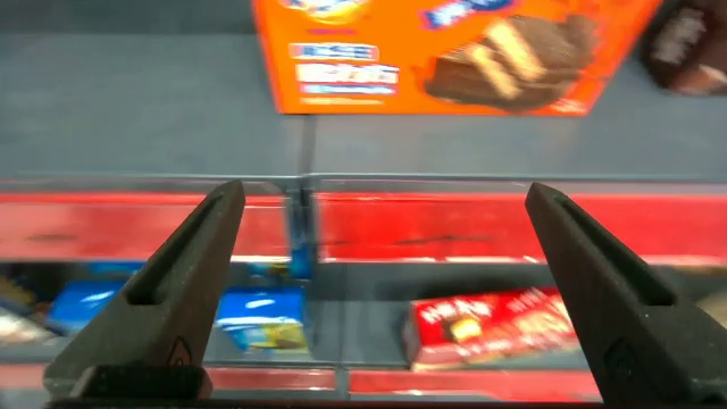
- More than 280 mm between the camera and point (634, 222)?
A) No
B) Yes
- A) No
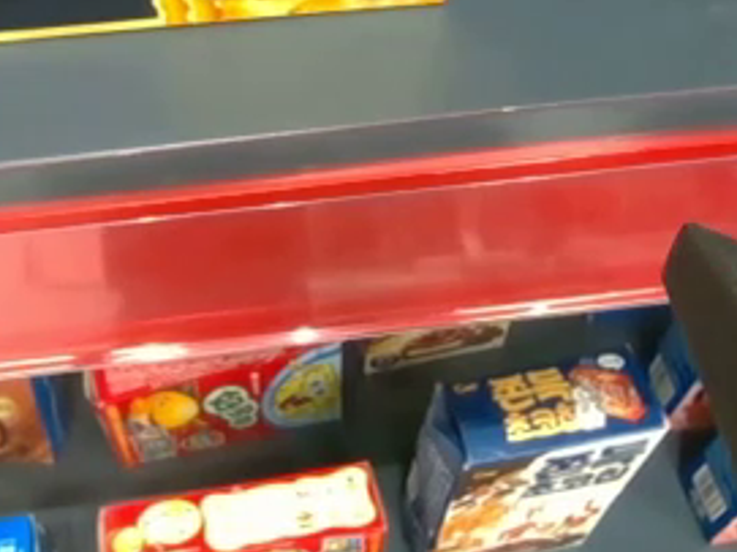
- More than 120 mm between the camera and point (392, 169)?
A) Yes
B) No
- A) Yes
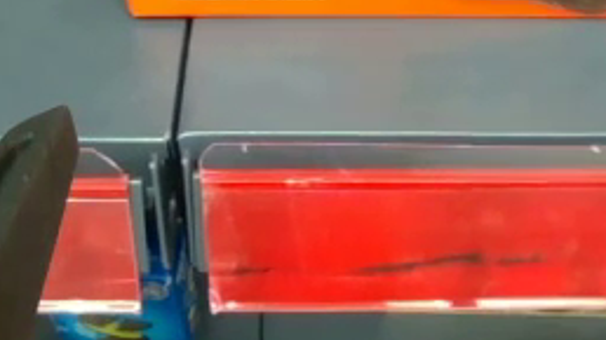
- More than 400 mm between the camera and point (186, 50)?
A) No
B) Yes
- A) No
